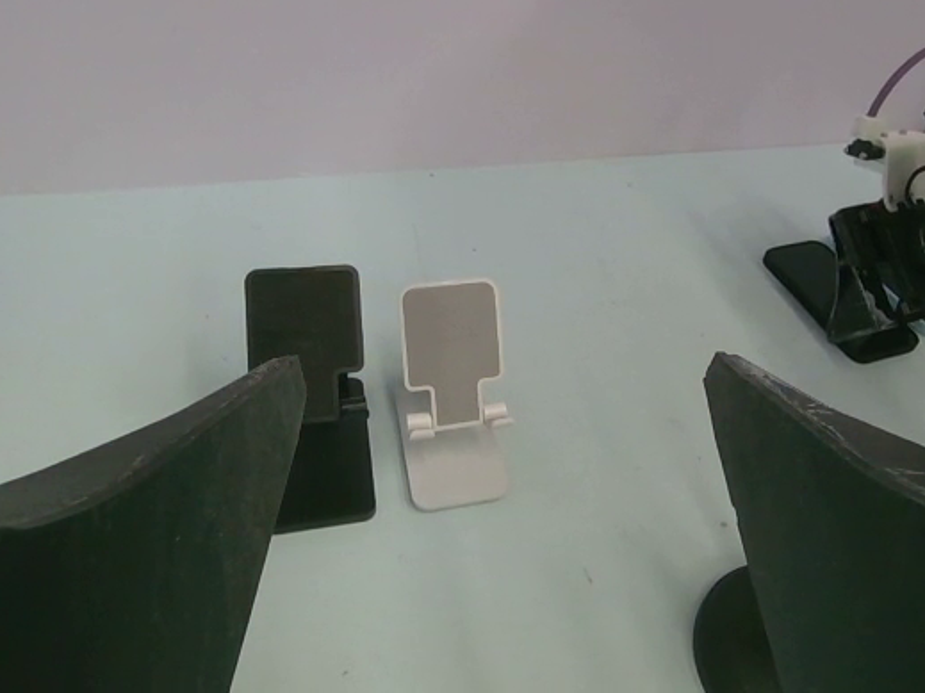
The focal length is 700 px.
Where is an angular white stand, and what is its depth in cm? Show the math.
Position in the image: (450, 319)
Opposite edges: (440, 283), (463, 505)
Apparent size = sqrt((463 - 440)^2 + (505 - 283)^2) = 223 px
Actual size: about 14.9 cm
Depth = focal length * actual size / apparent size = 700 * 14.9 / 223 = 46.8 cm
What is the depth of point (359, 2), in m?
0.62
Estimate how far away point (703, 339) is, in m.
0.60
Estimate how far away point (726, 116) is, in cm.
82.3
